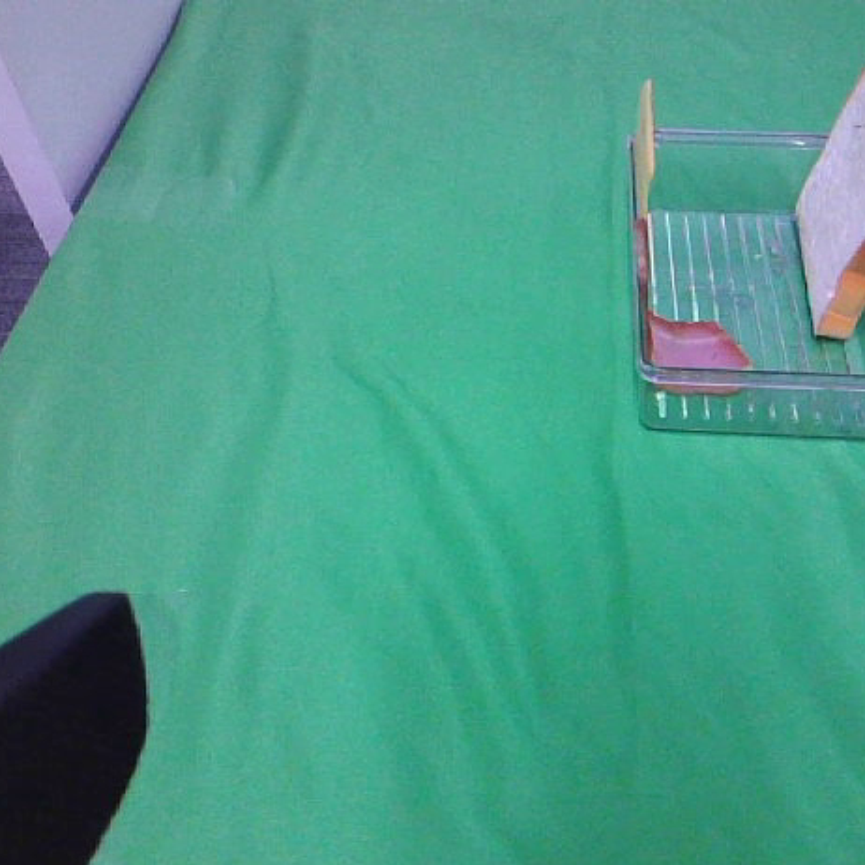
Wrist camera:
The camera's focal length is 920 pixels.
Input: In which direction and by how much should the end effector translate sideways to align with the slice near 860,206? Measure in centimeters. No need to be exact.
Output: right 18
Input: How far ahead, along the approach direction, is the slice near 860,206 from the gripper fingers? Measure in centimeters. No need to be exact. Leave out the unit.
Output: 36
